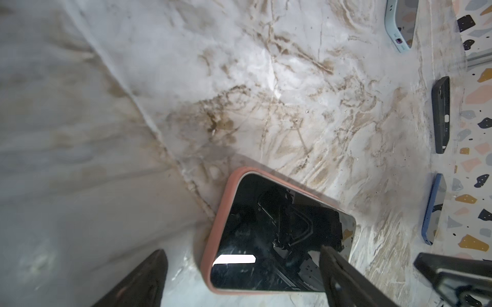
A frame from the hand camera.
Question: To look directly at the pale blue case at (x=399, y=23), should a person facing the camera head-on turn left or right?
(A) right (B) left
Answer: B

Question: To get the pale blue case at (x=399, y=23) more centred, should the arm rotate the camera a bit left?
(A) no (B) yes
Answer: A

